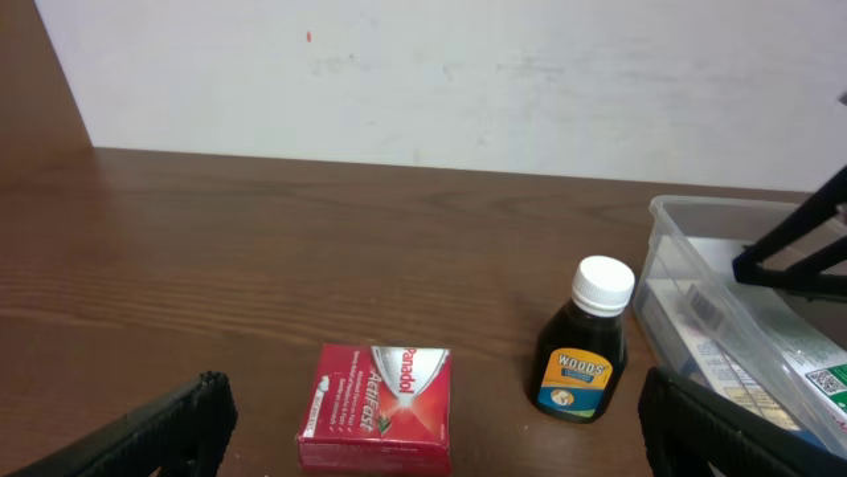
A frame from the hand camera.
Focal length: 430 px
Pulling the container at (755, 339) to centre it in the picture: is the trailing edge its left or right side?
right
If a hand at the photo's centre reaches for the white cap at (604, 280), does it go left or right?
right
